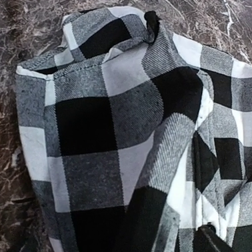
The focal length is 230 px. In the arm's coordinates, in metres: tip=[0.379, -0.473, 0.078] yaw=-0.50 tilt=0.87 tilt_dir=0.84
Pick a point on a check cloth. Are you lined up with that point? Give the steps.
Check cloth: pixel (127, 124)
Where the gripper would land if lowered straight down: (119, 240)
Error right in the picture ≈ 0.017 m
Error up in the picture ≈ 0.073 m
Picture right, in the arm's axes = (cos(yaw), sin(yaw)) = (cos(-0.50), sin(-0.50)) = (0.878, -0.479)
Picture up, in the arm's axes = (-sin(yaw), cos(yaw)) = (0.479, 0.878)
Move = error right × picture right + error up × picture up = 0.017 × (0.878, -0.479) + 0.073 × (0.479, 0.878) = (0.050, 0.056) m
Target = tip + move = (0.379, -0.473) + (0.050, 0.056) = (0.429, -0.417) m
Distance to move = √(0.050² + 0.056²) = 0.075 m
Lined up (within 0.02 m)? 0.075 ≥ 0.02, so no
